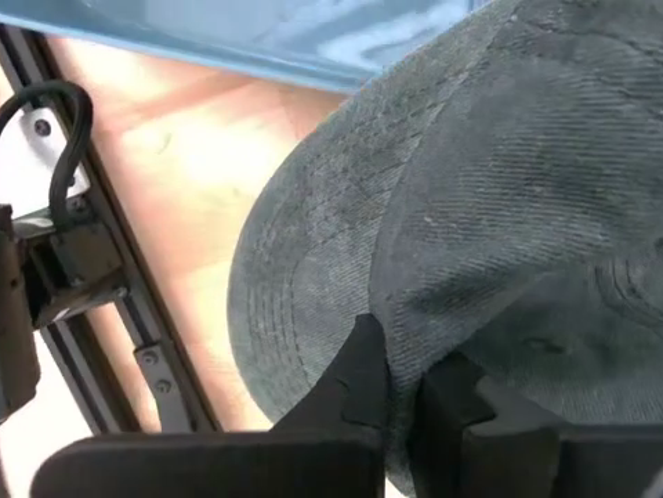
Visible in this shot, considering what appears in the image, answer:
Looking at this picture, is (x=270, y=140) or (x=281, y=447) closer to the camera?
(x=281, y=447)

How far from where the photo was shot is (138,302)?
0.948ft

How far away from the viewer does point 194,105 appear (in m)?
0.27

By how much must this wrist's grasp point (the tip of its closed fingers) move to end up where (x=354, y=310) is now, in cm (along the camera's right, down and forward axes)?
(-0.7, -0.5, 0.1)

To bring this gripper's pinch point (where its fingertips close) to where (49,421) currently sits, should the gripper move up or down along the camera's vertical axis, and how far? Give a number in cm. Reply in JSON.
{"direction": "down", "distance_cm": 10.0}

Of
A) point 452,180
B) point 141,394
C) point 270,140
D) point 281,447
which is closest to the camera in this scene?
point 281,447

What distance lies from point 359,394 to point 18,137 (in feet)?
0.95

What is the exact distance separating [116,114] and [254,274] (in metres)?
0.20

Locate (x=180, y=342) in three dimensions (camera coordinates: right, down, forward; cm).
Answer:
(-10.2, 6.3, 30.1)

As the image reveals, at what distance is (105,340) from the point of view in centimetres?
30.5

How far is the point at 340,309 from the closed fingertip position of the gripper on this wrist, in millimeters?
12

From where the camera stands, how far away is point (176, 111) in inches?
10.71

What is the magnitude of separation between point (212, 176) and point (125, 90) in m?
0.07

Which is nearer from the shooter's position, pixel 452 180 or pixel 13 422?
pixel 452 180

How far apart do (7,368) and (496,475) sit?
0.17 metres

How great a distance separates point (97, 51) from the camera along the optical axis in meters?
0.27

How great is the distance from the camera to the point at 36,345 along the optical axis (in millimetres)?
160

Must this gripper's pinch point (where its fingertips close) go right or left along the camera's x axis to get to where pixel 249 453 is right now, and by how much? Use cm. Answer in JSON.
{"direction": "left", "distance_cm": 1.9}

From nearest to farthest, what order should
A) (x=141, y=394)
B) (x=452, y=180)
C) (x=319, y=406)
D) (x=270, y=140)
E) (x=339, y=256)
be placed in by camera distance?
(x=319, y=406)
(x=452, y=180)
(x=339, y=256)
(x=270, y=140)
(x=141, y=394)

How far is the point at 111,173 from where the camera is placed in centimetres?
28.5

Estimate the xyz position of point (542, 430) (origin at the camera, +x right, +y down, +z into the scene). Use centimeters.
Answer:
(1.8, 1.6, 3.7)

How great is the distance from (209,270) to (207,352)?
0.190 ft

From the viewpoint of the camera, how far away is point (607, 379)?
0.10 meters

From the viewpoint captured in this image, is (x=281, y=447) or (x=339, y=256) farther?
(x=339, y=256)

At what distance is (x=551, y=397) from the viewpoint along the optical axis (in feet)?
0.31

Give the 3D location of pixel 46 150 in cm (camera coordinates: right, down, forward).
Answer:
(-17.0, -5.9, 26.8)

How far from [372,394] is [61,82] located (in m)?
0.28
